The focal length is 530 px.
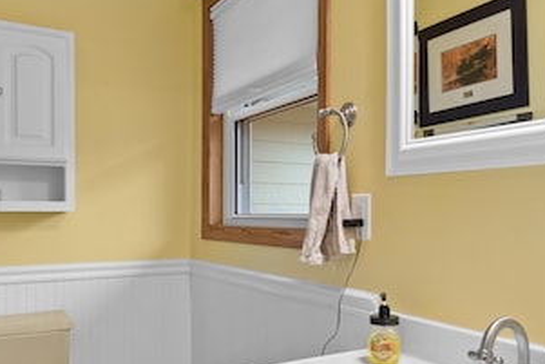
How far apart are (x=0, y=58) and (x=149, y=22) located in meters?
0.75

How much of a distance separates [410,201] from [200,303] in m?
1.43

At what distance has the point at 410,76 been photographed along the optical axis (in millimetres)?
1371

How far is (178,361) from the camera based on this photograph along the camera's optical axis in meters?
2.55

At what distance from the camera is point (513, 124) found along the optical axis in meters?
1.10

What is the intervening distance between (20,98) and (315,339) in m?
1.49

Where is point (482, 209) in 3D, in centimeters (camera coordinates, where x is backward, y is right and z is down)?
(-118, 46, 6)

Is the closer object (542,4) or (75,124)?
(542,4)

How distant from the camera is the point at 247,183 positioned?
2.48 meters

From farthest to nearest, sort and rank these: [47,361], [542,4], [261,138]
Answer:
[261,138], [47,361], [542,4]

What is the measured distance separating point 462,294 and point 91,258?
1.73 meters

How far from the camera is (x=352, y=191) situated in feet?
5.12

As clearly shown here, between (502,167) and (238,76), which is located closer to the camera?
(502,167)

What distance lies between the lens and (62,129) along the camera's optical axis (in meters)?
2.20

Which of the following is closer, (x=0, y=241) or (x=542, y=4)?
(x=542, y=4)

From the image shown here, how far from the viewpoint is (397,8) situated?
1.41m

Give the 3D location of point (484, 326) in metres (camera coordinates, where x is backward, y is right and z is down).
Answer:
(-1.15, 0.47, 0.32)

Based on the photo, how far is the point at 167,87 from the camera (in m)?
2.65

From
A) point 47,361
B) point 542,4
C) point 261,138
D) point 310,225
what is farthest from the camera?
point 261,138

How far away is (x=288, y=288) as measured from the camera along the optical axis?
1.82 m

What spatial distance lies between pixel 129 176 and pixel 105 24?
0.71 m

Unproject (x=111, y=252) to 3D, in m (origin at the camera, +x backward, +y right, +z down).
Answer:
(-2.43, -0.75, 0.33)

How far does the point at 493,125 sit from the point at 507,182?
126 millimetres
